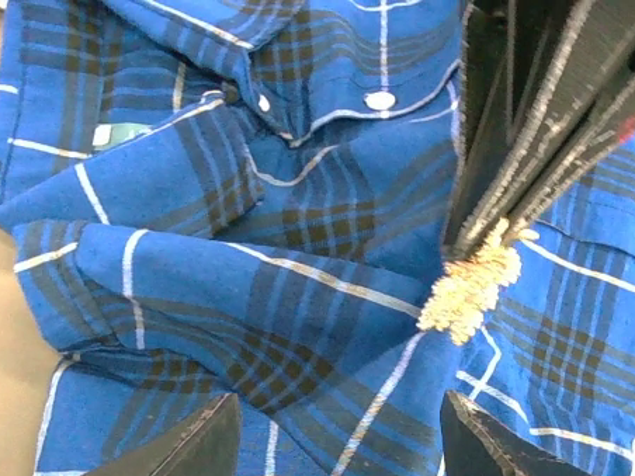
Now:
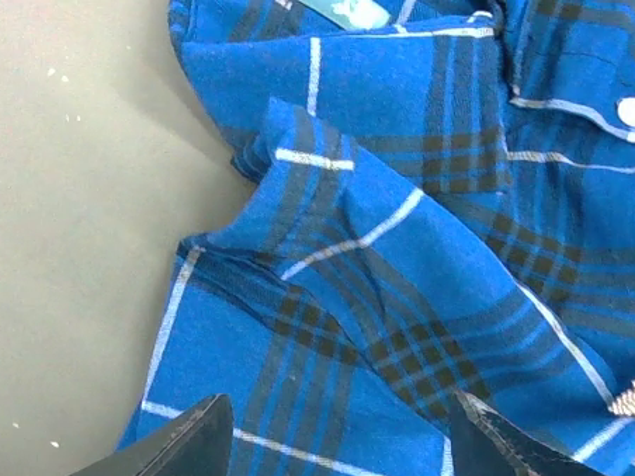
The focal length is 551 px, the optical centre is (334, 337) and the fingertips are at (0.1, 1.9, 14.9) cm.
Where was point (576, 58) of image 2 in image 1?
[318, 89]
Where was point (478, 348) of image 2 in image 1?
[288, 331]
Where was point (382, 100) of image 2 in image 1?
[154, 184]
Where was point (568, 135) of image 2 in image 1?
[337, 136]
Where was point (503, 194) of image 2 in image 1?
[283, 198]
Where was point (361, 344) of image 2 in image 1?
[221, 372]
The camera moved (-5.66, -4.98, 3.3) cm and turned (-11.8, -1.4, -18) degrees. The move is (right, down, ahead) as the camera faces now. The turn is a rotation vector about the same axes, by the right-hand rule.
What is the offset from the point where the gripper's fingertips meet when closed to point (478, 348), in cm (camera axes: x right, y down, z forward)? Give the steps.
Same point in image 1: (288, 331)
Lens distortion: small
With the camera's turn undone = (288, 331) rotated by (11.8, 1.4, 18) degrees = (323, 205)
Shift in x = 323 - 478 = -155 px
Pixels from centre = 323 - 334 = -11 px
Depth = (focal length * move right - pixels from centre * move ahead) / shift = (551 * (-5.66) - (-11) * 3.3) / (-155) = (-3118.66 - (-36.3)) / (-155) = -3082.36 / (-155) = 19.9 cm
Right of the camera = (x - centre x) * depth / focal length = (478 - 334) * 19.9 / 551 = 5.2 cm
Down from the camera = (y - centre y) * depth / focal length = (348 - 337) * 19.9 / 551 = 0.4 cm
Offset = (right, down, depth) - fingertips = (5.2, 0.4, 19.9) - (0.1, 1.9, 14.9) = (5.1, -1.5, 5.0) cm
Would closing now pinch that exact spot? no
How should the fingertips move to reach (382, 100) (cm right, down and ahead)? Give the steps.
Same point in image 1: (154, 184)
Lens distortion: small
With the camera's turn undone = (154, 184) rotated by (11.8, 1.4, 18) degrees = (232, 3)
Shift in x = 232 - 382 = -150 px
Pixels from centre = 232 - 334 = -102 px
Depth = (focal length * move right - pixels from centre * move ahead) / shift = (551 * (-5.66) - (-102) * 3.3) / (-150) = (-3118.66 - (-336.6)) / (-150) = -2782.06 / (-150) = 18.5 cm
Right of the camera = (x - centre x) * depth / focal length = (382 - 334) * 18.5 / 551 = 1.6 cm
Down from the camera = (y - centre y) * depth / focal length = (100 - 337) * 18.5 / 551 = -8.0 cm
Offset = (right, down, depth) - fingertips = (1.6, -8.0, 18.5) - (0.1, 1.9, 14.9) = (1.5, -9.9, 3.6) cm
Would closing now pinch that exact spot? no
